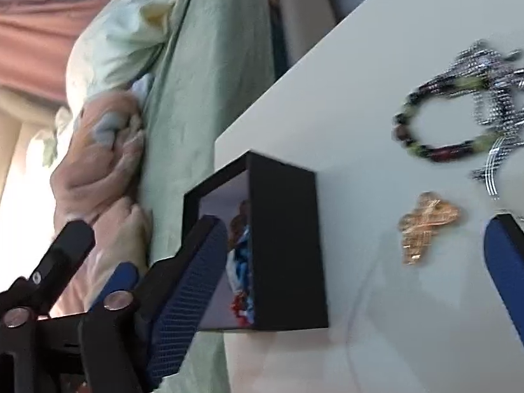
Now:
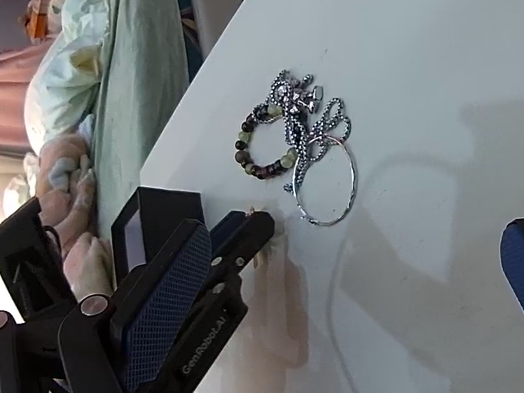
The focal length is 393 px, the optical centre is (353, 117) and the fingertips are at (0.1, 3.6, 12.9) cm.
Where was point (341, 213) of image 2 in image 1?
out of view
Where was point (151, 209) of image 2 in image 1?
[262, 179]
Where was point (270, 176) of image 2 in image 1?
[450, 159]
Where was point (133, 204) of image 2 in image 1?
[233, 170]
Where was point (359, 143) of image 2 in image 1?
out of view
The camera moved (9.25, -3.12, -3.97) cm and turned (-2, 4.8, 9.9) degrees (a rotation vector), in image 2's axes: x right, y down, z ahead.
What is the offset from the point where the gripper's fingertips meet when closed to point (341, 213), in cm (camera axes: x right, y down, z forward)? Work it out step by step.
Same point in image 1: out of view, so can't triangulate
Depth ≈ 20.8 cm
Right of the camera = (x - centre x) * depth / focal length = (341 - 353) * 20.8 / 393 = -0.6 cm
Down from the camera = (y - centre y) * depth / focal length = (213 - 117) * 20.8 / 393 = 5.1 cm
Offset = (right, down, depth) - fingertips = (-0.6, 5.1, 20.8) - (0.1, 3.6, 12.9) = (-0.7, 1.5, 7.9) cm
Would the fingertips close on that exact spot? no
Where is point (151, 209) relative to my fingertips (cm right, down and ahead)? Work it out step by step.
Same point in image 1: (262, 179)
Lens distortion: too large to triangulate
Depth ≈ 28.4 cm
Right of the camera ≈ -16.5 cm
Down from the camera ≈ 7.5 cm
Offset = (right, down, depth) - fingertips = (-16.5, 7.5, 28.4) - (0.1, 3.6, 12.9) = (-16.6, 3.9, 15.5) cm
Would the fingertips close on that exact spot? no
